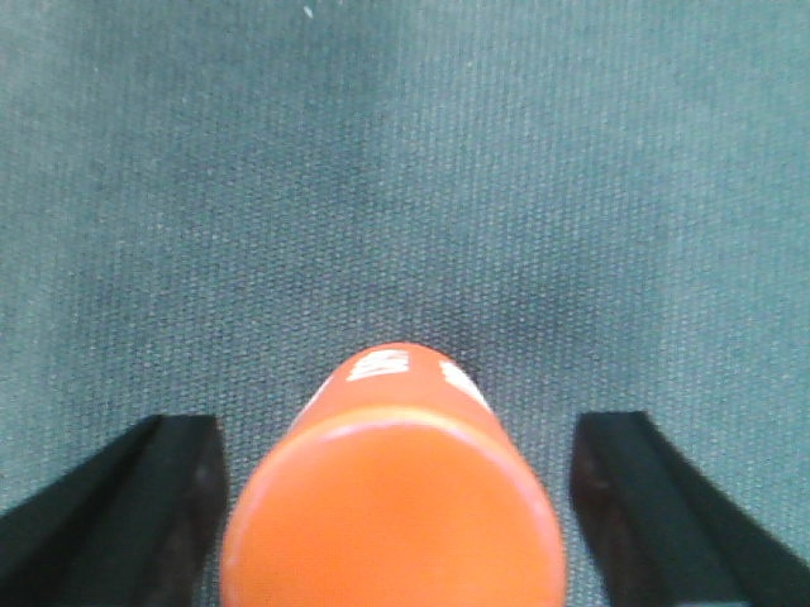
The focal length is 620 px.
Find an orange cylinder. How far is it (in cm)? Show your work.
Position in the image: (395, 496)
Opposite edges: (252, 474), (533, 474)
Size in pixels = 533 − 252 = 281 px
Actual size ≈ 3.9 cm
Distance = focal length × actual size / size in pixels = 620 × 3.9 / 281 = 8.6 cm
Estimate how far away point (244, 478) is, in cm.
15.7
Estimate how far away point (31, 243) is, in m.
0.16
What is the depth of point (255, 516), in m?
0.09
